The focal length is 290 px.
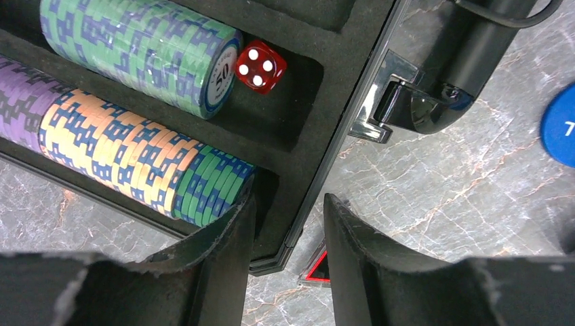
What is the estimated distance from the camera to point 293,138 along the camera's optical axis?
14.1 centimetres

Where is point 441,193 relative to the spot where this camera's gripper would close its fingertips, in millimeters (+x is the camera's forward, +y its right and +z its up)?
(27, 92, 1)

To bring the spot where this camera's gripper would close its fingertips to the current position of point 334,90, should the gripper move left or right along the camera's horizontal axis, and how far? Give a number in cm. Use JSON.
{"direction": "right", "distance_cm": 1.9}

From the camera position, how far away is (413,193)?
0.586ft

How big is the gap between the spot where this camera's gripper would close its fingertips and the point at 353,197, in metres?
0.055

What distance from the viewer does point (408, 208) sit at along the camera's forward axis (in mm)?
182

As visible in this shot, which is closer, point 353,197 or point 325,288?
point 353,197

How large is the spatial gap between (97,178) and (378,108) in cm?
12.9

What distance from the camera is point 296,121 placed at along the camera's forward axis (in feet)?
0.476

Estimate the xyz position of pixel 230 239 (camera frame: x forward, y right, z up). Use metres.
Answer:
(0.091, -0.019, -0.023)

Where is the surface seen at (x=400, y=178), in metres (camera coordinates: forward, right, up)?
(0.177, 0.065, -0.009)

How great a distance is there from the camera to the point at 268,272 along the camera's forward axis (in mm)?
150

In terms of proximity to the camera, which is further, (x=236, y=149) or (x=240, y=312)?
(x=236, y=149)

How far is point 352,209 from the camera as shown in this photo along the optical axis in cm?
18.8

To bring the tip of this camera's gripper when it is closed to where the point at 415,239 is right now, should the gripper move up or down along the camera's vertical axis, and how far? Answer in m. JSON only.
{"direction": "down", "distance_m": 0.030}

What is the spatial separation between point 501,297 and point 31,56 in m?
0.188

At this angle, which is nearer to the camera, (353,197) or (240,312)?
(240,312)

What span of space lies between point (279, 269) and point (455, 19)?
0.508 feet

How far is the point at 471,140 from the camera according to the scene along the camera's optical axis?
16.4 centimetres

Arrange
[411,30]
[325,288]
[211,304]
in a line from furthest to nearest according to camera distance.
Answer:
[325,288]
[411,30]
[211,304]

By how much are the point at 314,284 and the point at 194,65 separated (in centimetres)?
16.9

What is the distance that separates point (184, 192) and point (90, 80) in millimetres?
69

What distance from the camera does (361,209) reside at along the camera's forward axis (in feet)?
0.614

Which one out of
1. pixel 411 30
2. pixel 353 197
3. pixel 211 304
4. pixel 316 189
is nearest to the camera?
pixel 211 304

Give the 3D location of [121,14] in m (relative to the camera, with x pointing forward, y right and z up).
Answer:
(0.106, -0.063, 0.054)

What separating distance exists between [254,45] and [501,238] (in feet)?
0.595

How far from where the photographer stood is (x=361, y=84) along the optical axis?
0.376 feet
